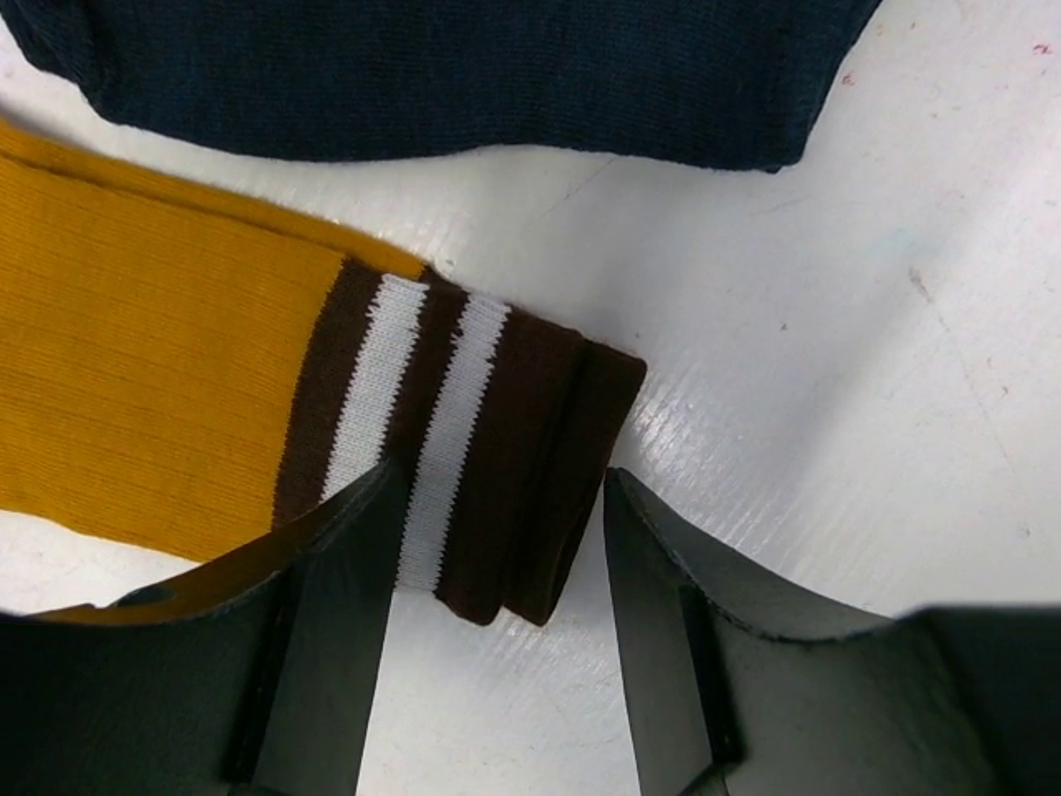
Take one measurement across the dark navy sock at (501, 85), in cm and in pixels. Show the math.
Real span ~ 15.2 cm
Edges: (80, 85), (829, 85)
Span in pixels = 829 - 80 = 749 px
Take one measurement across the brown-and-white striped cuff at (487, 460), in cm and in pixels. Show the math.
Real span ~ 7.4 cm
Edges: (297, 388), (592, 501)
Span in pixels = sqrt((592 - 297)**2 + (501 - 388)**2) = 316 px
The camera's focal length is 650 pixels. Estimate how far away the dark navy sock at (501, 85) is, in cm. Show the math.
Depth = focal length * real span / span in pixels = 650 * 15.2 / 749 = 13.2 cm
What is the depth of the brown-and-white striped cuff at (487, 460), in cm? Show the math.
Depth = focal length * real span / span in pixels = 650 * 7.4 / 316 = 15.2 cm
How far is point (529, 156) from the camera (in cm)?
14.5
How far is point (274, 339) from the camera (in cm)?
14.6
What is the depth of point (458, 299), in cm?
14.6
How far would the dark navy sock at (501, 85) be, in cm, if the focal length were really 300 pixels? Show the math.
Depth = focal length * real span / span in pixels = 300 * 15.2 / 749 = 6.1 cm
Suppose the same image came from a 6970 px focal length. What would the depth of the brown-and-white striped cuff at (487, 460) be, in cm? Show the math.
Depth = focal length * real span / span in pixels = 6970 * 7.4 / 316 = 163.2 cm
